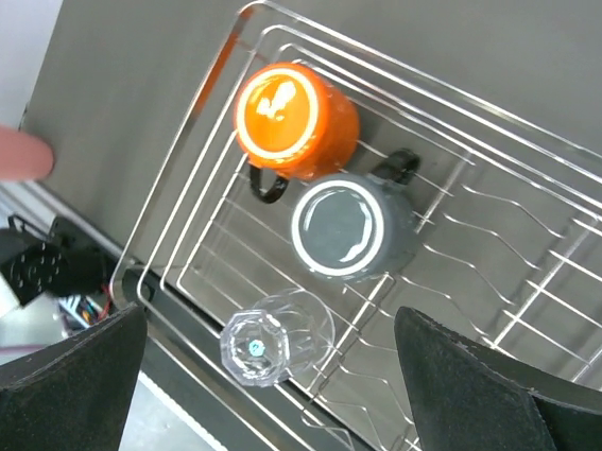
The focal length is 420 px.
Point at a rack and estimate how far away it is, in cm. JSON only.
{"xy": [512, 267], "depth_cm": 36.4}
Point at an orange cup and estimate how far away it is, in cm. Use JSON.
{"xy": [295, 122], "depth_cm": 32.4}
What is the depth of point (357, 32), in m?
0.410
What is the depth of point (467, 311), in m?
0.381
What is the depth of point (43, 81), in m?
0.596
